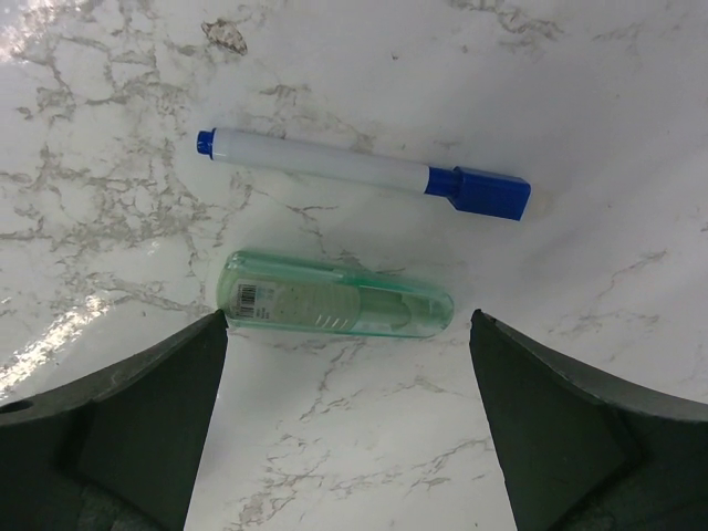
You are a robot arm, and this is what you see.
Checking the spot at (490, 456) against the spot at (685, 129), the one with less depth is the spot at (685, 129).
